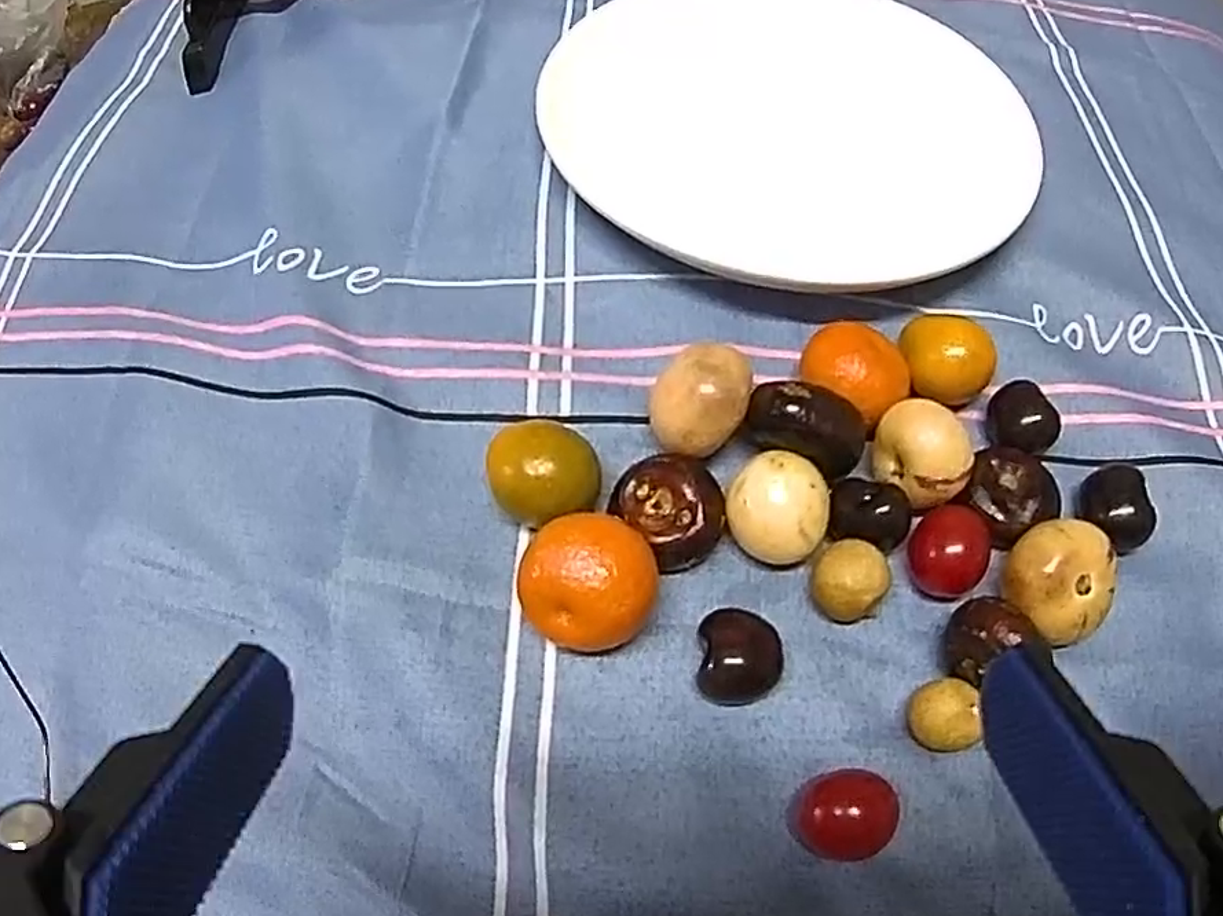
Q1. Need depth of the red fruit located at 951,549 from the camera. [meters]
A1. 0.28 m

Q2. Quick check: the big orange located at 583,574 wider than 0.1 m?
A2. No

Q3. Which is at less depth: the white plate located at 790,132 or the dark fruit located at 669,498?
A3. The dark fruit

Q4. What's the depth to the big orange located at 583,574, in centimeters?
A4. 26 cm

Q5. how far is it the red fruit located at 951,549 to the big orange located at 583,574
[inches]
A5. 5 in

